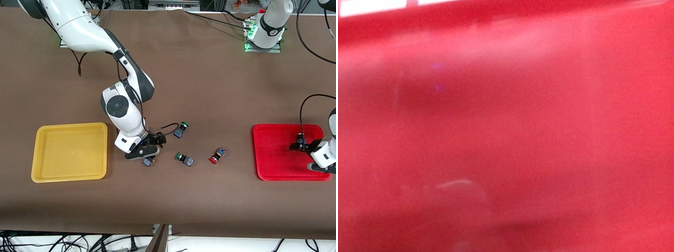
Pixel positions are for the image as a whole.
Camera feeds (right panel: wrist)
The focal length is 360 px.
Need depth of pixel <593, 168> from the camera.
roughly 209 millimetres

Depth estimate for pixel <621, 96>, please.
roughly 202 millimetres

Tell me the distance from the viewpoint to pixel <619, 11>.
roughly 192 millimetres

Please report the distance between the lens and pixel <402, 78>.
roughly 180 millimetres

